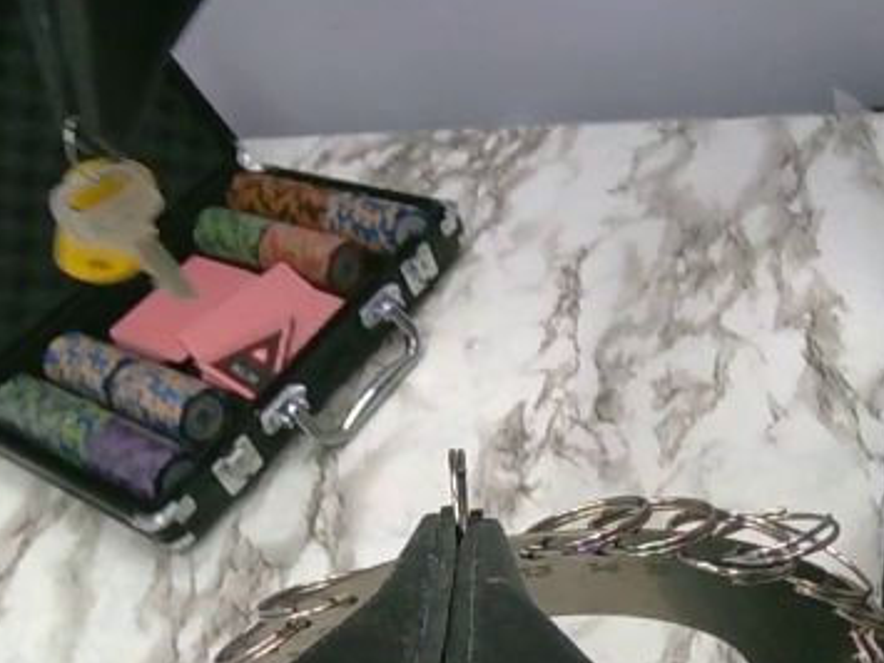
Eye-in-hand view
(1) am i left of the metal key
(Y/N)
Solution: N.
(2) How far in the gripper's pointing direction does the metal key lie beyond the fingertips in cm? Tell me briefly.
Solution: 11.6 centimeters.
